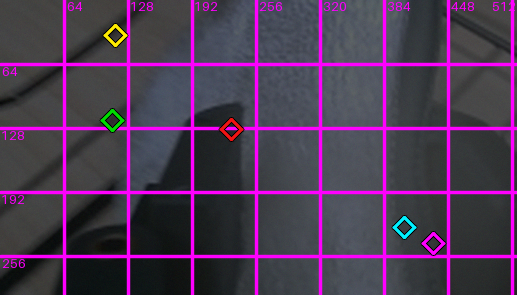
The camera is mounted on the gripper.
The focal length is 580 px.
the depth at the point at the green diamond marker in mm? approx. 219 millimeters
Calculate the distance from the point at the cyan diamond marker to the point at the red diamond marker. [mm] approx. 31 millimeters
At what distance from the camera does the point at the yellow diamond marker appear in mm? approx. 242 millimeters
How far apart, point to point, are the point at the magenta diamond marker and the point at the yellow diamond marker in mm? approx. 189 millimeters
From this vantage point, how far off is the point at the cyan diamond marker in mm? approx. 85 millimeters
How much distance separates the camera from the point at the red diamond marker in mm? approx. 93 millimeters
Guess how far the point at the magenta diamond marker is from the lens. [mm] approx. 85 millimeters
